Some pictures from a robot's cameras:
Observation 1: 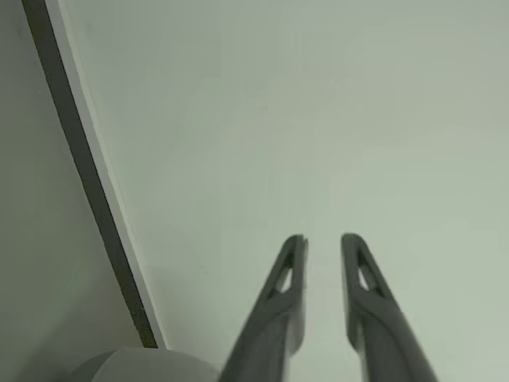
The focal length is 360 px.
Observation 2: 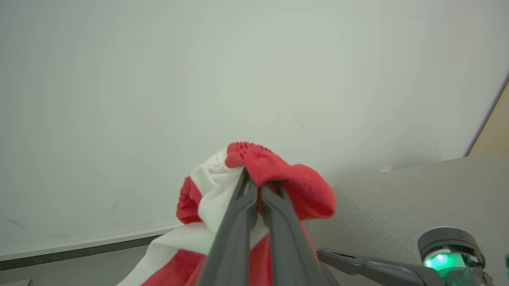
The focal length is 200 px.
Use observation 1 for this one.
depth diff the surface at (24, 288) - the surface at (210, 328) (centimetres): -28.9
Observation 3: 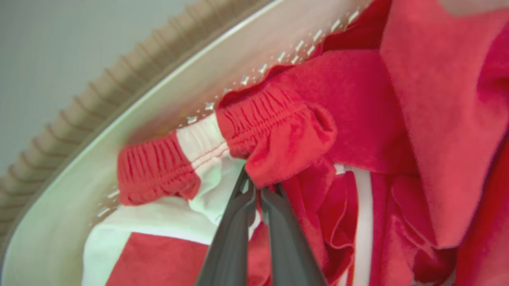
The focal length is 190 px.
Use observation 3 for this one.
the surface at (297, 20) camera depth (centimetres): 10.0
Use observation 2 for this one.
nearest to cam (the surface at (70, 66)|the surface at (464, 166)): surface at (70, 66)
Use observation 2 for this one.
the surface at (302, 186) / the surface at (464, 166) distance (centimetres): 95.7
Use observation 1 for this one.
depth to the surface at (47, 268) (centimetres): 69.4
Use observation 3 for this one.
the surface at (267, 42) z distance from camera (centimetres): 10.4
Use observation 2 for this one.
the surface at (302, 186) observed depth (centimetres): 10.2
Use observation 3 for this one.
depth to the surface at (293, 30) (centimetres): 10.6
